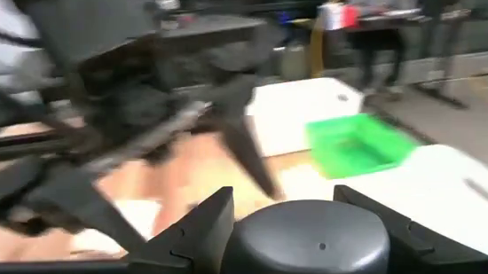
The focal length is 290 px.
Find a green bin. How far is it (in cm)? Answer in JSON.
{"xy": [358, 146], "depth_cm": 49.2}
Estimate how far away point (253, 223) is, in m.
0.071
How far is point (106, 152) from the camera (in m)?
0.172
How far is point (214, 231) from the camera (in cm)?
7.4
